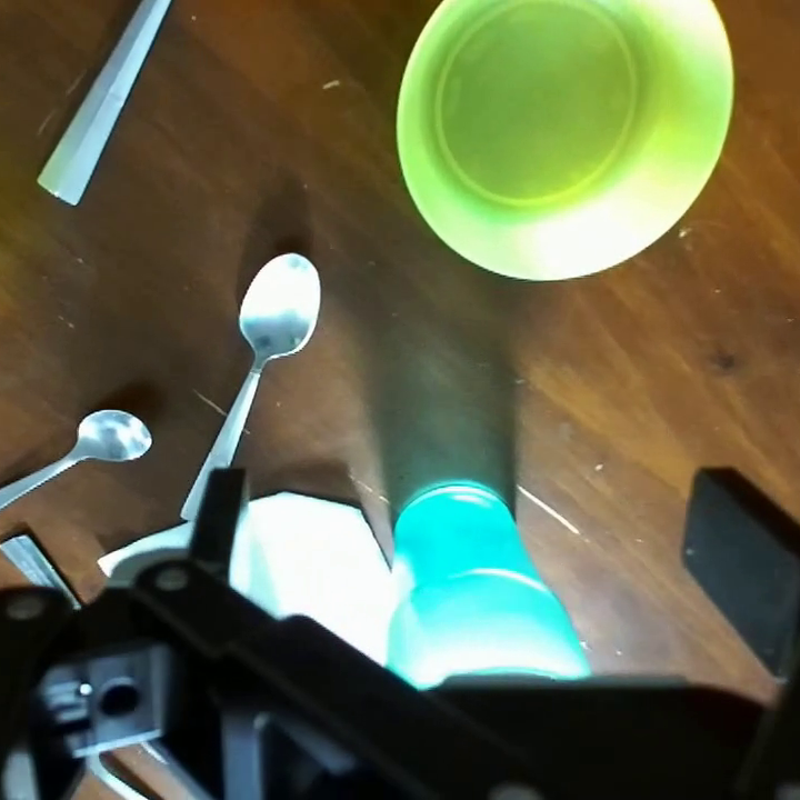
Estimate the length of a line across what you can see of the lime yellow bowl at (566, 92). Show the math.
True size: about 12.0 cm
Edges: (398, 140), (723, 140)
Size in the image = 723 - 398 = 325 px
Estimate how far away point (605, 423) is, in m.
0.408
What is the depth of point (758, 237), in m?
0.363
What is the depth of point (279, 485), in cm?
42.6
